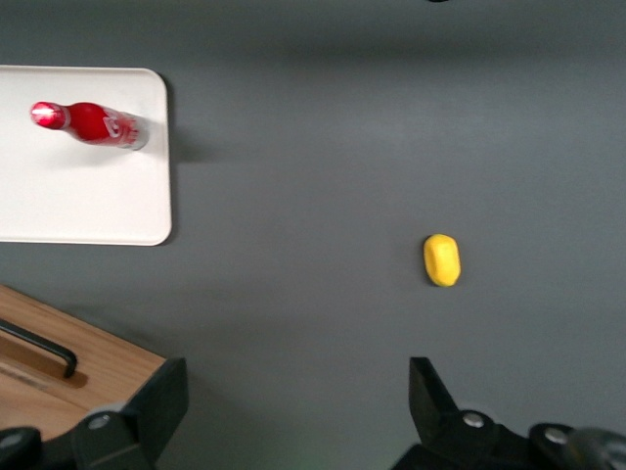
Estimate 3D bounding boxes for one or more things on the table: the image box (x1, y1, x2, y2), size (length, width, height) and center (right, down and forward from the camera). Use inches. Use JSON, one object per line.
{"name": "yellow oval object", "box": [424, 234, 461, 287], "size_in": [2.9, 1.8, 1.9], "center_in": [7.7, 1.5, 22.7]}

